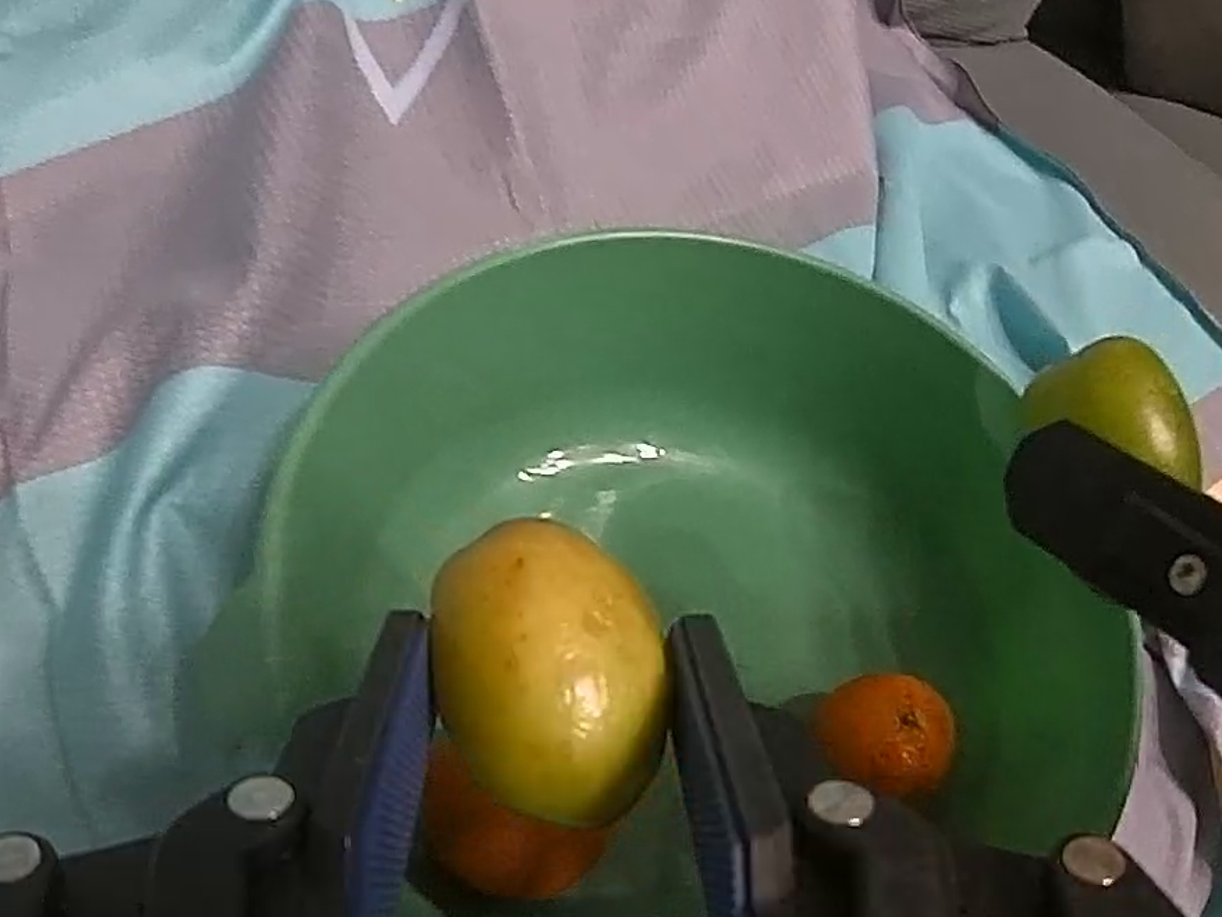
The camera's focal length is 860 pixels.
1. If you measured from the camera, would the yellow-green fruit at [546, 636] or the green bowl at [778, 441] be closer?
The yellow-green fruit
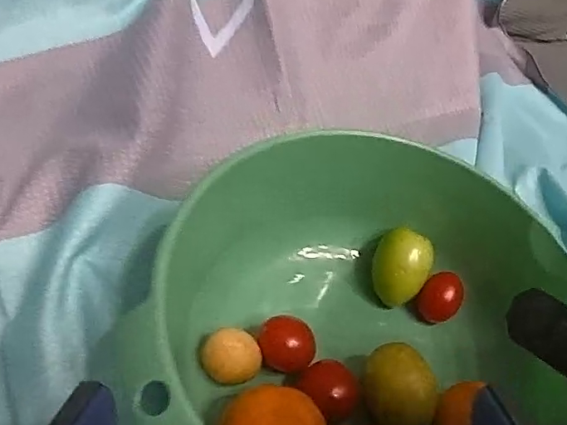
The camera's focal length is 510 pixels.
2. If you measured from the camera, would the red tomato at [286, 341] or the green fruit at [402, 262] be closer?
The red tomato
